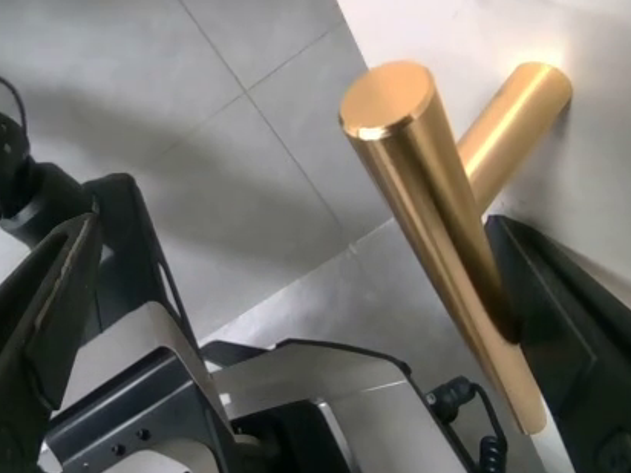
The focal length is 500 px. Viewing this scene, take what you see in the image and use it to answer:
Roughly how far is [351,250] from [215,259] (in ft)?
0.806

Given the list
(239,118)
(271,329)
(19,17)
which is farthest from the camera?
(271,329)

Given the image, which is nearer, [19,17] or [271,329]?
[19,17]

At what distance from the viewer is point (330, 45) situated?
2.126 ft

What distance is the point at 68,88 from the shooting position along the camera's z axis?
563mm

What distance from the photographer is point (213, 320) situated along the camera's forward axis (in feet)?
3.207

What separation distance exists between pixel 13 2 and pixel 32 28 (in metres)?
0.031

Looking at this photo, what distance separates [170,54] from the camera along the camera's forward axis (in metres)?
0.578

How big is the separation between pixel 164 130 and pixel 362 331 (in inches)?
17.45

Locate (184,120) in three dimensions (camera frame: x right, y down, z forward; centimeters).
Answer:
(-17.2, -15.3, 64.7)

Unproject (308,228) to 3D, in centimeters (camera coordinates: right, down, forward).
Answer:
(-1.3, -1.3, 87.7)

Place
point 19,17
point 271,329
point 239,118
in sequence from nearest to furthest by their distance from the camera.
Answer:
point 19,17
point 239,118
point 271,329

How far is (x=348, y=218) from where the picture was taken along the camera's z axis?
2.927ft

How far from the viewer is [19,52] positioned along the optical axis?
1.699ft

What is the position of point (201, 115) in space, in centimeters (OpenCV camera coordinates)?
(-15.1, -16.0, 65.1)

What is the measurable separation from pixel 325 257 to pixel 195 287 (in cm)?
24.6

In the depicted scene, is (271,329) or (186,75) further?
(271,329)

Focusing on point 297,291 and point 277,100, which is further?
point 297,291

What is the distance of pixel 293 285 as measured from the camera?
3.091 ft

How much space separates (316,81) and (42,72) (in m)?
0.341

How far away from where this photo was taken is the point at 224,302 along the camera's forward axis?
37.15 inches

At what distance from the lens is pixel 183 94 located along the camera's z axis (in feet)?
2.036

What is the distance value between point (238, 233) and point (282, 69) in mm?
290
